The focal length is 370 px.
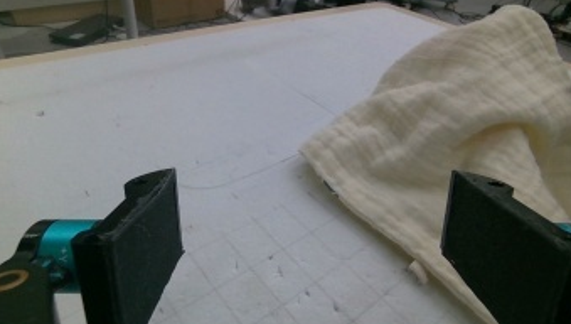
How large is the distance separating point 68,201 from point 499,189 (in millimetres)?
200

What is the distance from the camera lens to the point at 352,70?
14.87 inches

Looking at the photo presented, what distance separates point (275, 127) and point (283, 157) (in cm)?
3.8

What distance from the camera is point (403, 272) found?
18.0 centimetres

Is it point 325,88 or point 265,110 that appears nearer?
point 265,110

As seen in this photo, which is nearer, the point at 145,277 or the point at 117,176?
the point at 145,277

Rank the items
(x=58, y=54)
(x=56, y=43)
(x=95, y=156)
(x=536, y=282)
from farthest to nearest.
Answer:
(x=56, y=43) → (x=58, y=54) → (x=95, y=156) → (x=536, y=282)

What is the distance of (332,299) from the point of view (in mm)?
164

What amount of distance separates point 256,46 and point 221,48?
0.128 feet

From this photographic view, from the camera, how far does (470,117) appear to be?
0.601 ft

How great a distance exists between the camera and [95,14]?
2129 mm

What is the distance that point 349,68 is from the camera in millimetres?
379

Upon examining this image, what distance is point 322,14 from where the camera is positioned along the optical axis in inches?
21.09

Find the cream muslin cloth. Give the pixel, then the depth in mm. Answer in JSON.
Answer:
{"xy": [475, 130], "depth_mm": 184}

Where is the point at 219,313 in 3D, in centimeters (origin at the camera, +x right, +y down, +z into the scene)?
(-2.8, 6.4, 15.3)

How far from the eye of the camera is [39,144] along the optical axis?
231 millimetres

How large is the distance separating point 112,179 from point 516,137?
218 millimetres

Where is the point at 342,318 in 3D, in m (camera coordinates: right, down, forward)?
(0.025, 0.068, 0.157)
